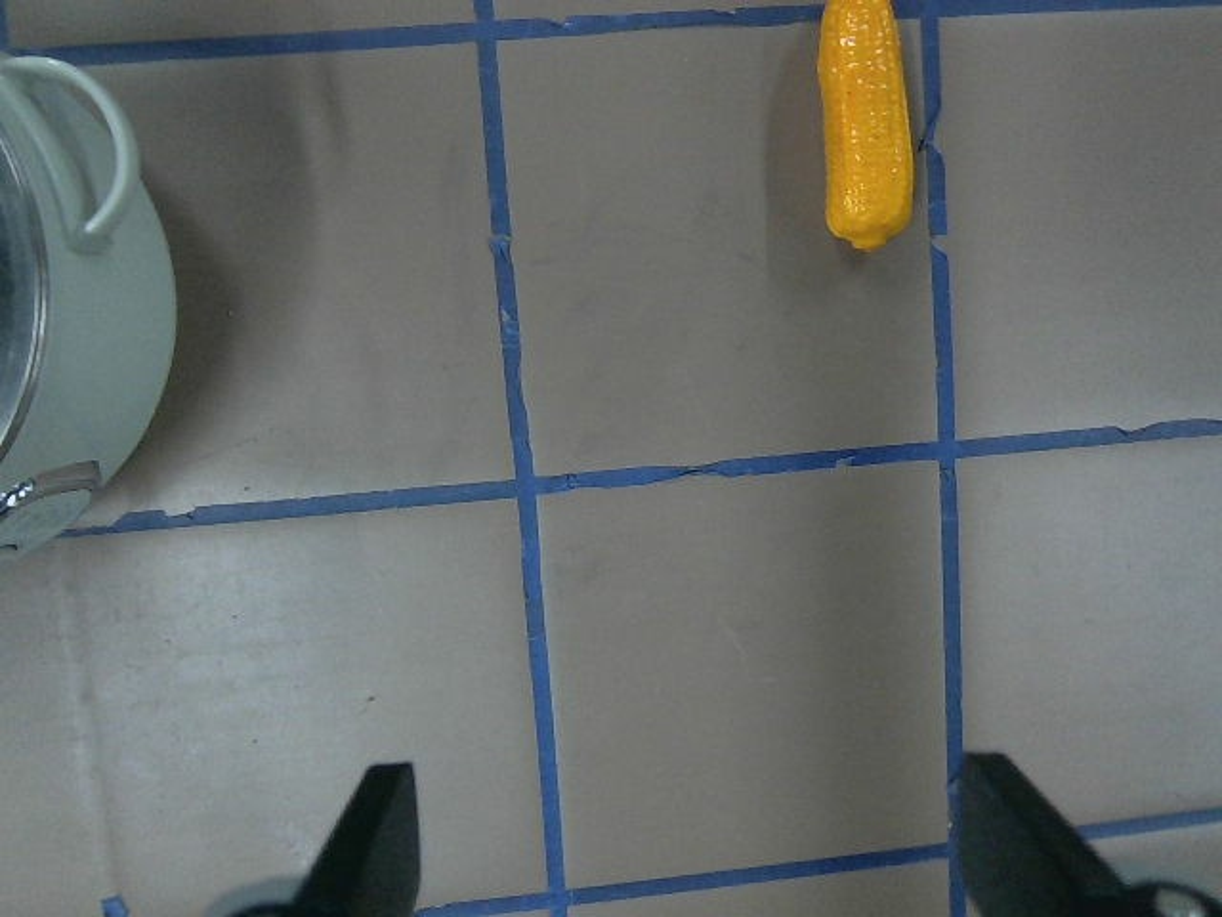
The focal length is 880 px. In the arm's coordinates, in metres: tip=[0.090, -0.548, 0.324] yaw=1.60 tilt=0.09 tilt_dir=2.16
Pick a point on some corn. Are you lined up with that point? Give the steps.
Corn: at (867, 142)
Going straight down, the gripper lands at: (597, 537)
Error right in the image ≈ 0.133 m
Error up in the image ≈ 0.198 m
Image right, in the arm's axes = (cos(yaw), sin(yaw)) = (cos(1.60), sin(1.60)) = (-0.029, 1.000)
Image up, in the arm's axes = (-sin(yaw), cos(yaw)) = (-1.000, -0.029)
Move = error right × image right + error up × image up = 0.133 × (-0.029, 1.000) + 0.198 × (-1.000, -0.029) = (-0.202, 0.127) m
Target = tip + move = (0.090, -0.548) + (-0.202, 0.127) = (-0.112, -0.421) m
Distance to move = √((-0.202)² + 0.127²) = 0.239 m
Lined up (within 0.02 m)? 0.239 ≥ 0.02, so no
